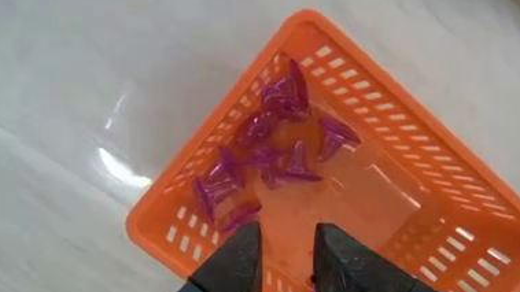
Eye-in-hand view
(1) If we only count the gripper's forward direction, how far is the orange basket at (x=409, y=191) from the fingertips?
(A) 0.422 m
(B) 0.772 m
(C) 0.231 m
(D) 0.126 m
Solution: D
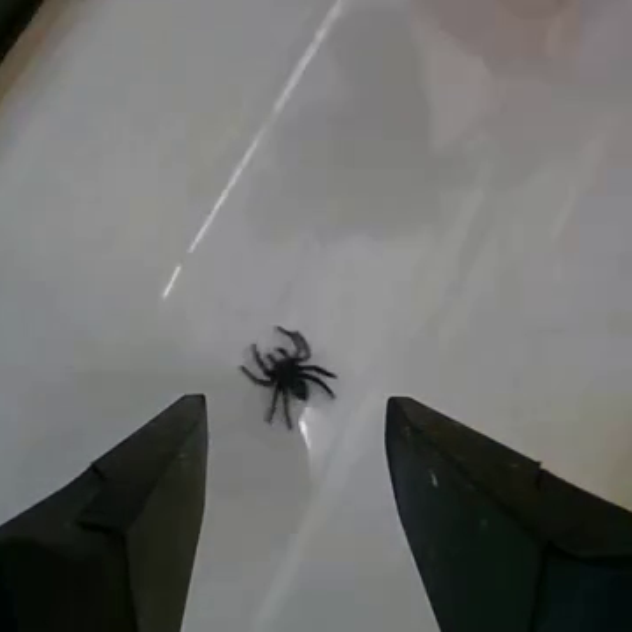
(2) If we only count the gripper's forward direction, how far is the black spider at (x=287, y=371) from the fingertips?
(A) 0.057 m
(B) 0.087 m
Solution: B
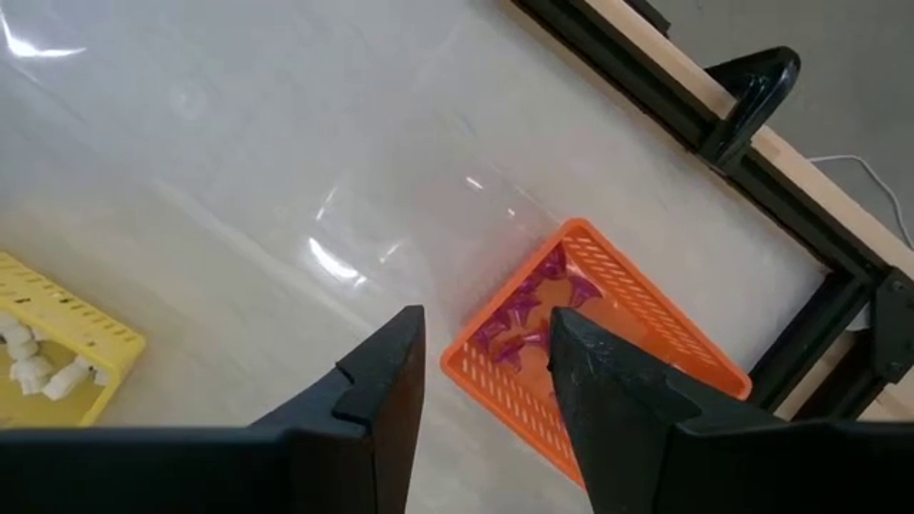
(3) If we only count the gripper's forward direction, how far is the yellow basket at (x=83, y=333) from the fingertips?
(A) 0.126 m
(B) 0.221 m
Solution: A
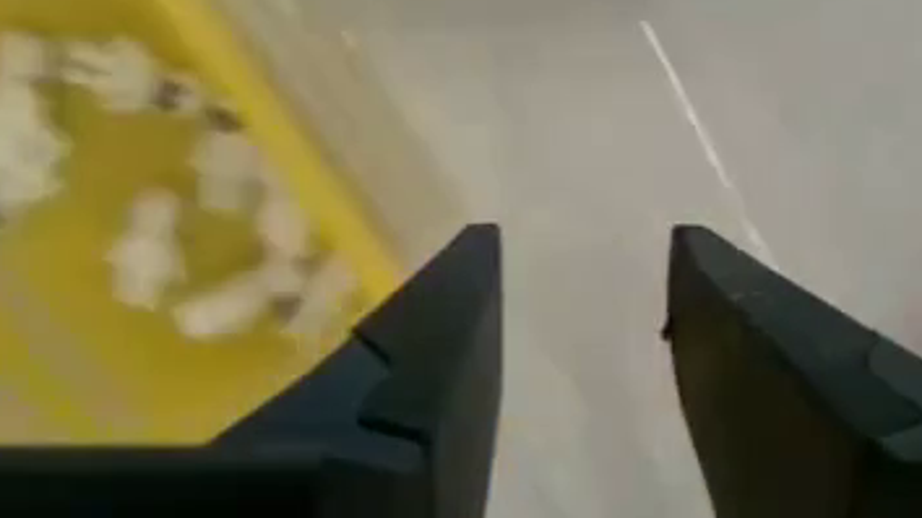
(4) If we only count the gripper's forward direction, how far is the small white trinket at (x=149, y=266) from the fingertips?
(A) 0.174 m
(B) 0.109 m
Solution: B
